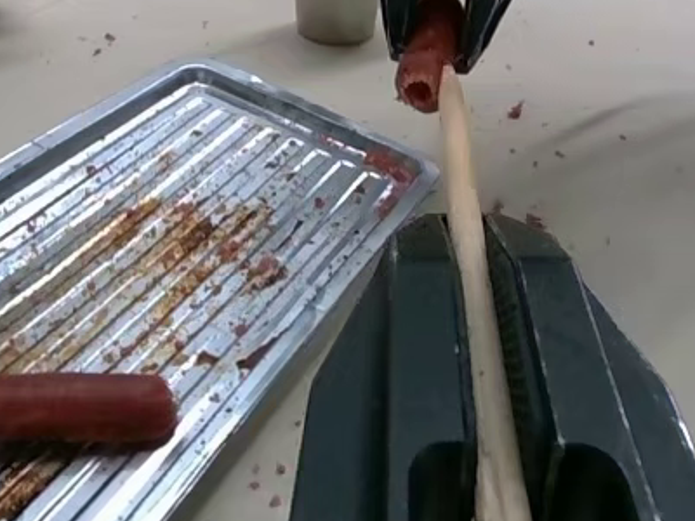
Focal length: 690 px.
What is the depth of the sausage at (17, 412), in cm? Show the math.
Physical size ≈ 1.6 cm
Edge pixels: (17, 376), (18, 440)
Size in the image = √((18 − 17)² + (440 − 376)²) = 64 px
Depth = focal length × physical size / size in the image = 690 × 1.6 / 64 = 17.2 cm
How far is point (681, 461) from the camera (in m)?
0.06
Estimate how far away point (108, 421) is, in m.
0.18
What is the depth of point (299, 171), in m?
0.29
